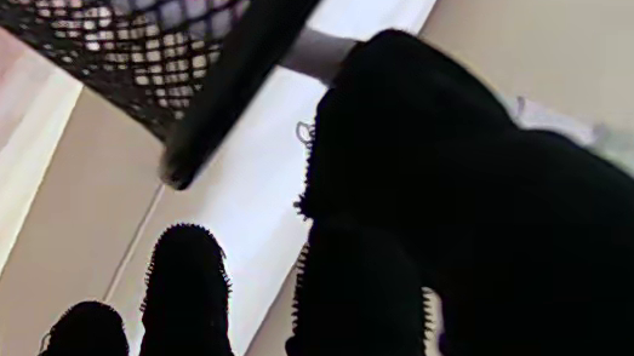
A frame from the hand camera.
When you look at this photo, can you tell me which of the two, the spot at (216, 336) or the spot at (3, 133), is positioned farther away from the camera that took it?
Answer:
the spot at (3, 133)
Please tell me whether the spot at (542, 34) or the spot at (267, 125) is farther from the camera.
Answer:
the spot at (542, 34)
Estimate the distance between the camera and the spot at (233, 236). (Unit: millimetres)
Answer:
297 millimeters
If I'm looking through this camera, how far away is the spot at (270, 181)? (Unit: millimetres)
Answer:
297 millimeters
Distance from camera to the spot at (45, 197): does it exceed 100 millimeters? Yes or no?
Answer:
yes
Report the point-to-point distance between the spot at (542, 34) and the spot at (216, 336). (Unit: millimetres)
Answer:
273 millimeters
